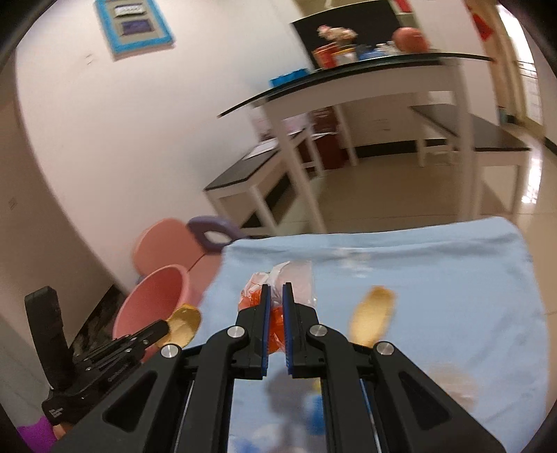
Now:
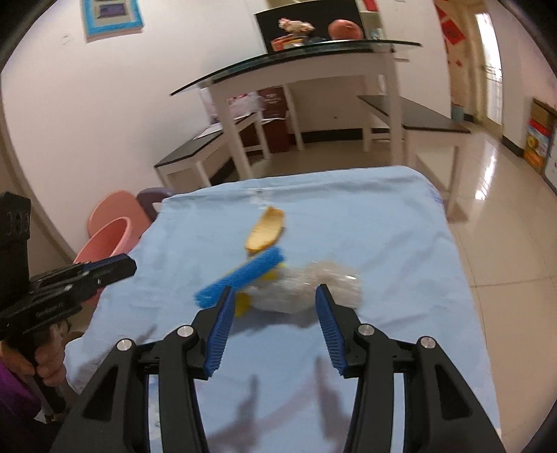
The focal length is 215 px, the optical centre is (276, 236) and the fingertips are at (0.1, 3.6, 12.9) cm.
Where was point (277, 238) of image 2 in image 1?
[386, 325]
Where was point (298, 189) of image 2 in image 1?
[400, 253]
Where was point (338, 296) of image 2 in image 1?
[462, 402]
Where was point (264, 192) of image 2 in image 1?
[360, 254]
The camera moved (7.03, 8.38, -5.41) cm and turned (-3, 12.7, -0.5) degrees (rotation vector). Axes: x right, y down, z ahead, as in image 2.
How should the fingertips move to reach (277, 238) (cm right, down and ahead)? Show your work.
In image 1: (386, 325)
Lens distortion: too large to triangulate
Depth by eye: about 27.9 cm
Right of the camera = (x - centre x) * depth / focal length = (277 - 276) * 27.9 / 215 = 0.1 cm
Down from the camera = (y - centre y) * depth / focal length = (238 - 236) * 27.9 / 215 = 0.3 cm
Offset = (right, down, depth) - fingertips = (0.1, 0.3, 27.9) - (0.1, 3.6, 12.9) = (0.0, -3.3, 15.0) cm
Between the fingers? no
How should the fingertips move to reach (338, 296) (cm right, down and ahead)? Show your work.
In image 1: (462, 402)
Lens distortion: too large to triangulate
Depth by eye: about 17.0 cm
Right of the camera: about 5.2 cm
Down from the camera: about 5.0 cm
Offset = (right, down, depth) - fingertips = (5.2, 5.0, 17.0) - (0.1, 3.6, 12.9) = (5.1, 1.4, 4.1) cm
Between the fingers? no
